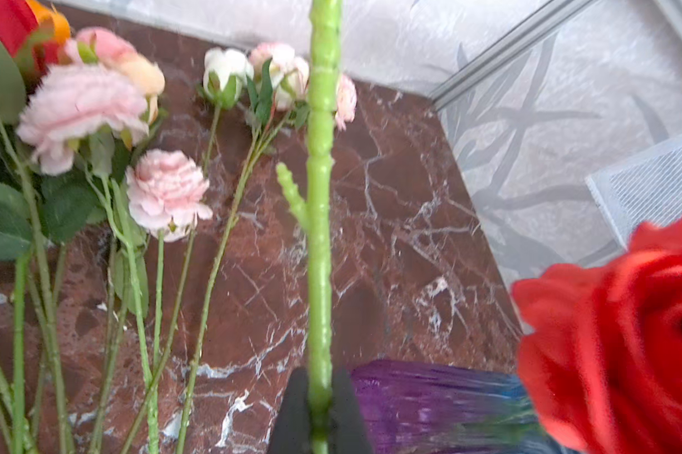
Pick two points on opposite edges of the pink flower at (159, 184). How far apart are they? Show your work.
Real size: about 6.5 cm
Edges: (141, 158), (191, 228)
Apparent size = sqrt((191 - 141)^2 + (228 - 158)^2) = 86 px
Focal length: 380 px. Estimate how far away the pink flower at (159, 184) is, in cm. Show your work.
Depth = focal length * real size / apparent size = 380 * 6.5 / 86 = 28.7 cm
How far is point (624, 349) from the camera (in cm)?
9.4
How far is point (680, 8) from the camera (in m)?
0.510
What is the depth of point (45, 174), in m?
0.243
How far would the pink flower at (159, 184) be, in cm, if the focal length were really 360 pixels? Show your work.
Depth = focal length * real size / apparent size = 360 * 6.5 / 86 = 27.2 cm
